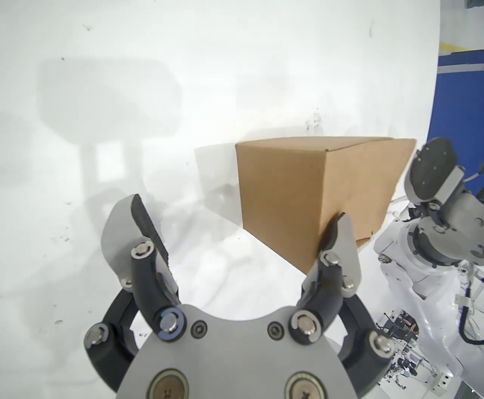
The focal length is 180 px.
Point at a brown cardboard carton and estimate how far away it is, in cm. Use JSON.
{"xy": [295, 182], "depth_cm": 10.2}
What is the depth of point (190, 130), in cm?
12.3
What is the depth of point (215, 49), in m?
0.114
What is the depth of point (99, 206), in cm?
10.8
